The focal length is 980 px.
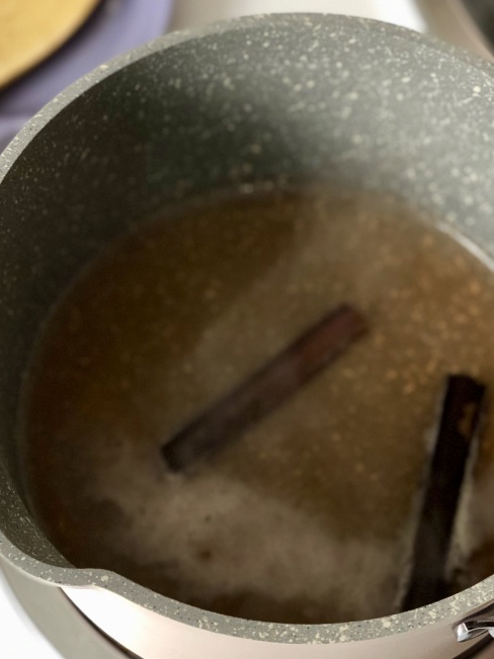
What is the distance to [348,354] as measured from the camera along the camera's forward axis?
0.47 meters

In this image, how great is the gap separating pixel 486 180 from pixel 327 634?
0.85 ft

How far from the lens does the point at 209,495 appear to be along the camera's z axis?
43 cm

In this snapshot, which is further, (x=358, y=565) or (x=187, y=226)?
(x=187, y=226)

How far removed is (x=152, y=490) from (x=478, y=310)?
0.18 meters

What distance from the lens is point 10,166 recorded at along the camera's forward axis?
13.4 inches

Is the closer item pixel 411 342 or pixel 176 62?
pixel 176 62

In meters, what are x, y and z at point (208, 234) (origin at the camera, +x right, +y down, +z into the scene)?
(-0.02, -0.05, 0.50)

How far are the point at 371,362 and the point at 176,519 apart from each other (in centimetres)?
12

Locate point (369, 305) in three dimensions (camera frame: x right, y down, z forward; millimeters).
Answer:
(60, -12, 480)

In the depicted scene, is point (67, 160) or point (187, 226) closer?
point (67, 160)

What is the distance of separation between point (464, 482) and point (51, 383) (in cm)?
19

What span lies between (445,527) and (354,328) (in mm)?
108

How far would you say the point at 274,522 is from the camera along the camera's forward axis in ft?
1.39

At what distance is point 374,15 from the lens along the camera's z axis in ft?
1.66

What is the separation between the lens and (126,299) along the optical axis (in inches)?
19.1

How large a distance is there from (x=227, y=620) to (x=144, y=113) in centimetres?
24

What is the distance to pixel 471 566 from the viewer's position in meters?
0.41

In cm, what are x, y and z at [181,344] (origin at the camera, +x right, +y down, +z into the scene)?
(-3, 1, 47)

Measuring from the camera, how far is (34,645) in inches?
15.5

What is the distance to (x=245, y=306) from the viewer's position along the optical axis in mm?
484
